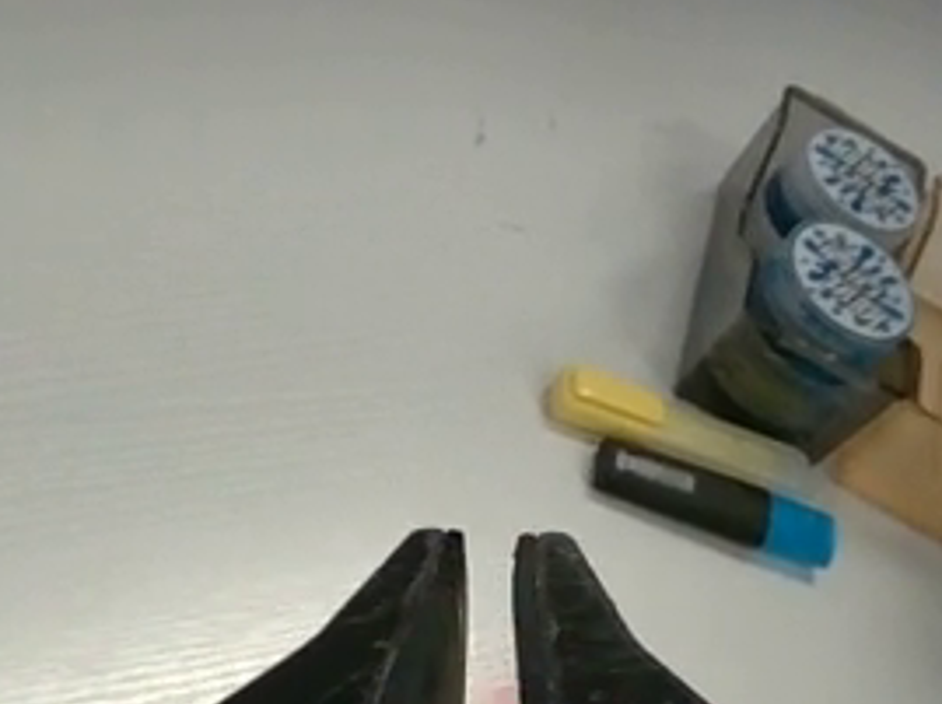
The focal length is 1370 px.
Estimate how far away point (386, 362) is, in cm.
52.1
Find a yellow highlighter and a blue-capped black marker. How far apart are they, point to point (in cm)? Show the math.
Yellow highlighter: pixel (604, 404), depth ≈ 53.8 cm
Blue-capped black marker: pixel (733, 509), depth ≈ 53.8 cm
Offset in the image plane ≈ 6.5 cm
Depth offset = 53.8 − 53.8 = 0.0 cm
Distance = √(offset in the image plane² + depth offset²) = √(6.5² + 0.0²) = 6.5 cm
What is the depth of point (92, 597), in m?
0.419
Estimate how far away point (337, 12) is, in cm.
61.8
